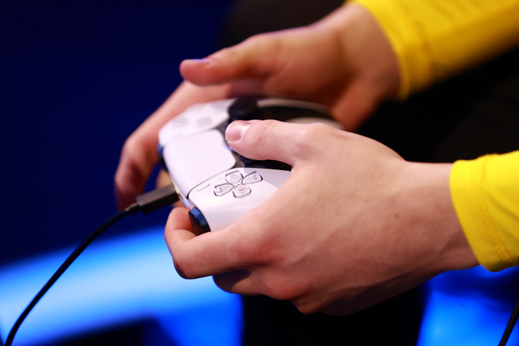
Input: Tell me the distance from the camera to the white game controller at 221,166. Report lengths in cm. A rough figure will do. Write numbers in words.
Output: twenty-five centimetres
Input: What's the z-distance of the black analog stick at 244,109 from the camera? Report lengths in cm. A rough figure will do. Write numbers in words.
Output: twenty-seven centimetres
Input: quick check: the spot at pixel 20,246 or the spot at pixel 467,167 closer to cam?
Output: the spot at pixel 467,167
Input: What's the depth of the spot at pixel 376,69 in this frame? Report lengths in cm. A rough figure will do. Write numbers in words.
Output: thirty-five centimetres
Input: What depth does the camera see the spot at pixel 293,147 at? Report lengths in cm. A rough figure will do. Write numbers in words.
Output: twenty-one centimetres
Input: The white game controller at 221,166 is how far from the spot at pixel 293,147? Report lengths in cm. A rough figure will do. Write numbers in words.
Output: five centimetres
